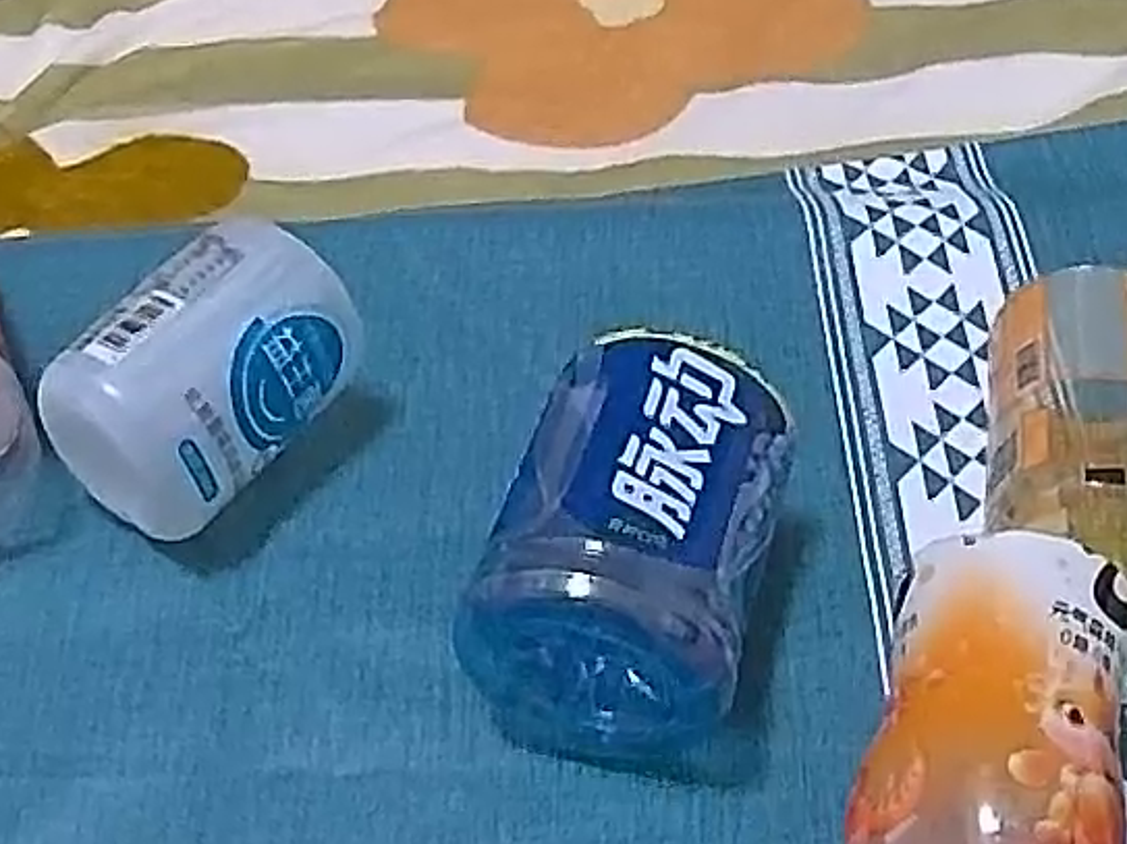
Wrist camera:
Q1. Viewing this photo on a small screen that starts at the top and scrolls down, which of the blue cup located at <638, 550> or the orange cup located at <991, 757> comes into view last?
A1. the orange cup

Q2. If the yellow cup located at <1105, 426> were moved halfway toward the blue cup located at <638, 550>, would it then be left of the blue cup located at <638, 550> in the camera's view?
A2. no

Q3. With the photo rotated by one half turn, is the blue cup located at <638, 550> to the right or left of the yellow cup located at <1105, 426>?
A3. right

